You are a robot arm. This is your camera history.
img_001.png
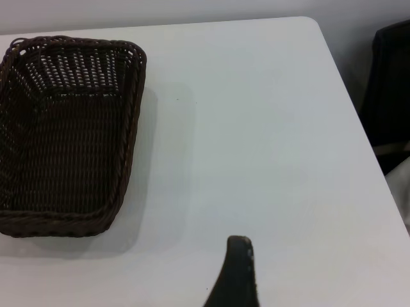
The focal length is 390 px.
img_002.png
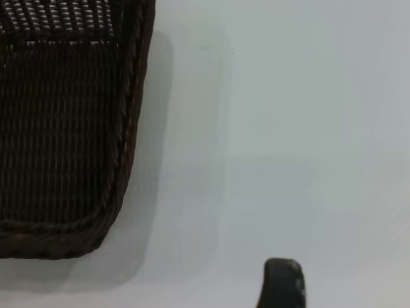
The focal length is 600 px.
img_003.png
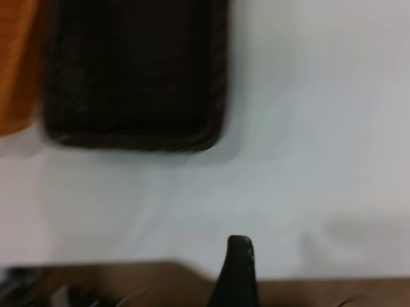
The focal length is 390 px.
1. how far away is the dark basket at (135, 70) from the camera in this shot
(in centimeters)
46.7 centimetres
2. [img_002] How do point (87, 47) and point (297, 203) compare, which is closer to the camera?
point (297, 203)
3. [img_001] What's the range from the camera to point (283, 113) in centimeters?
56.2 centimetres
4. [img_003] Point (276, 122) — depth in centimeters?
42.2 centimetres
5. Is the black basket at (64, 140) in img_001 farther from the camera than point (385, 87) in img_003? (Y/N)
Y
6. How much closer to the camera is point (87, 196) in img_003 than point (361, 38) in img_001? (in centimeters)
28.9 centimetres
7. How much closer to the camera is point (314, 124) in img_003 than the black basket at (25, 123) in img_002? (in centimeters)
13.0 centimetres
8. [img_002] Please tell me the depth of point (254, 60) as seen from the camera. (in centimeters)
56.6 centimetres
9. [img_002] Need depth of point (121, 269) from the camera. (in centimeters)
47.0 centimetres
